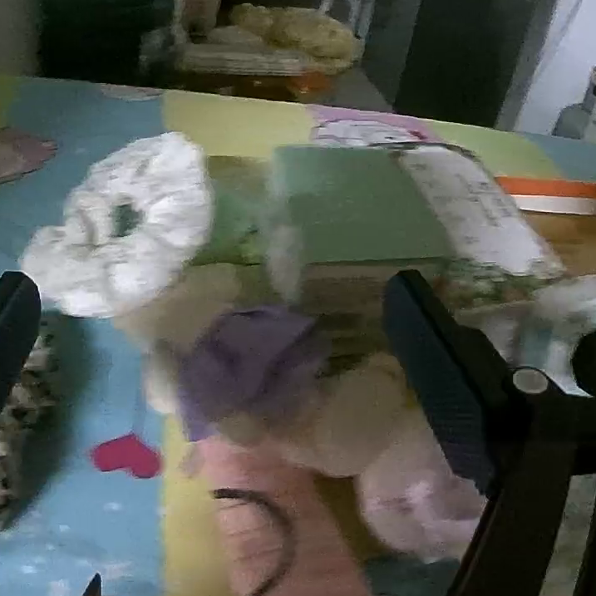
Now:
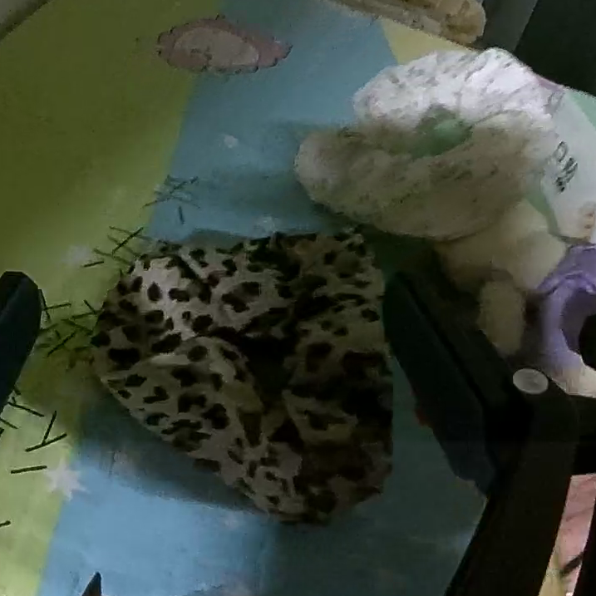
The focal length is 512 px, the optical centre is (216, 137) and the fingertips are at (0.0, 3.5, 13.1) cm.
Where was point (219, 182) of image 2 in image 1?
out of view
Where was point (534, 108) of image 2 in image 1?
[192, 185]
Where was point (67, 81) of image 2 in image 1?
out of view
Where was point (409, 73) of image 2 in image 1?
[102, 167]
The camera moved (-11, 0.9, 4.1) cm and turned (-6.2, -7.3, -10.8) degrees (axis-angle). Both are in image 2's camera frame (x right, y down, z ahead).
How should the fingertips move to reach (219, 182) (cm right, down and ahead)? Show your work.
Same point in image 1: out of view, so can't triangulate
Depth by eye ≈ 21.4 cm
Right of the camera = (x - centre x) × depth / focal length = (219 - 216) × 21.4 / 512 = 0.1 cm
Down from the camera = (y - centre y) × depth / focal length = (182 - 137) × 21.4 / 512 = 1.9 cm
Offset = (right, down, depth) - fingertips = (0.1, 1.9, 21.4) - (0.0, 3.5, 13.1) = (0.1, -1.6, 8.3) cm
Is that point where the fingertips would close? no
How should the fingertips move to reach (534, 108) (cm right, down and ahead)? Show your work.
Same point in image 1: (192, 185)
Lens distortion: too large to triangulate
Depth by eye ≈ 17.1 cm
Right of the camera ≈ 12.4 cm
Down from the camera ≈ -1.1 cm
Offset = (right, down, depth) - fingertips = (12.4, -1.1, 17.1) - (0.0, 3.5, 13.1) = (12.4, -4.6, 4.0) cm
Is that point where the fingertips would close? no
